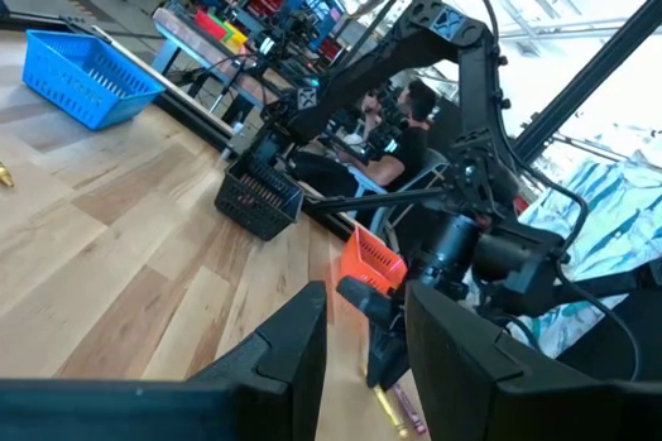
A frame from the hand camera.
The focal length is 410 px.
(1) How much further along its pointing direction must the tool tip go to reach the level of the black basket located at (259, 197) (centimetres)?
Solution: 41.2 cm
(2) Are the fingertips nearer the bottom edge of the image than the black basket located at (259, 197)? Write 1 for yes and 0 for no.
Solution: 1
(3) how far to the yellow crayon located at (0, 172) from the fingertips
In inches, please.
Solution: 14.0 in
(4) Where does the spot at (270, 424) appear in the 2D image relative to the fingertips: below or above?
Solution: below
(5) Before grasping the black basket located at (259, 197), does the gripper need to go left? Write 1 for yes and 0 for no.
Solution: 1
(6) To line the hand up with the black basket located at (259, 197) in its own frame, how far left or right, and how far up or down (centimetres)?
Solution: left 10.8 cm, down 8.5 cm
